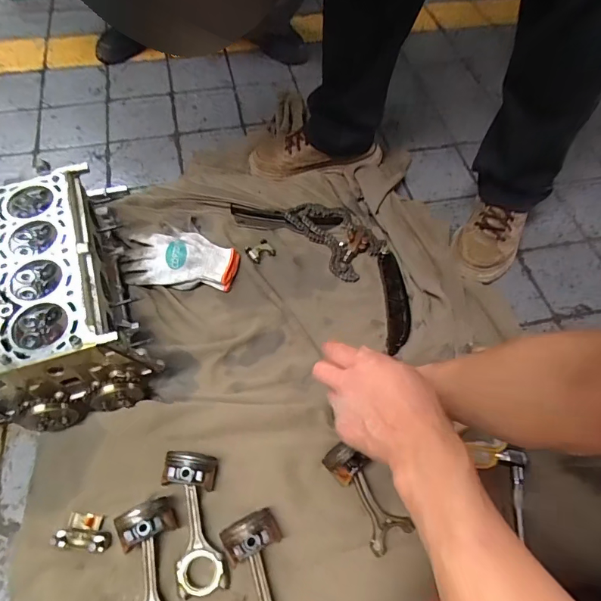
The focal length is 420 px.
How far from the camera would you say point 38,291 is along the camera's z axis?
1.767 ft

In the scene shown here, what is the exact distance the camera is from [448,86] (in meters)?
1.038

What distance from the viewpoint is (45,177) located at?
63.5 centimetres

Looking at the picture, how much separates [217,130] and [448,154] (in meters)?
0.500

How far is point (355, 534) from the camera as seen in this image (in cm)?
54.2

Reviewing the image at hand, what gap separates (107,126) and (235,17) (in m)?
0.356

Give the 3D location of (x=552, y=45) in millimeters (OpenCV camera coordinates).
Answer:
(308, -310, 558)

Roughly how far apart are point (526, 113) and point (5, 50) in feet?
3.528

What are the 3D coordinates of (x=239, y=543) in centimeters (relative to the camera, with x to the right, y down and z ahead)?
(-7.4, 29.5, 48.5)

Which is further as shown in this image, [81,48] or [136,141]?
[81,48]

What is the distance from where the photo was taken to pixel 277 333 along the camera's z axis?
714 millimetres

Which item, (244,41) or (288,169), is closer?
(288,169)

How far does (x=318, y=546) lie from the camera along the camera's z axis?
533 millimetres

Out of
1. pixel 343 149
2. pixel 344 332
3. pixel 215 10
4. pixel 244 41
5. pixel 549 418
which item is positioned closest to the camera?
pixel 549 418

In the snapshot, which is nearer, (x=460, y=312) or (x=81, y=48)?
(x=460, y=312)

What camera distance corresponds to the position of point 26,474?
0.557m

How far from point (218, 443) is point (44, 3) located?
112.2cm

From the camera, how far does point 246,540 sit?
488 mm

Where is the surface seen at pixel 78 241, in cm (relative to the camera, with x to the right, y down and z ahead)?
(-30.7, -7.8, 57.7)

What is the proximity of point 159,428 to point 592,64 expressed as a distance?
29.72 inches

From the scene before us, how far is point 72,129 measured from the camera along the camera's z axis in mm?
902

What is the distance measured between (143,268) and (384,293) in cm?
42.4

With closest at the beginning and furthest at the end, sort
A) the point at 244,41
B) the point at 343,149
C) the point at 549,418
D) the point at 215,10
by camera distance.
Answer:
the point at 549,418 < the point at 343,149 < the point at 215,10 < the point at 244,41
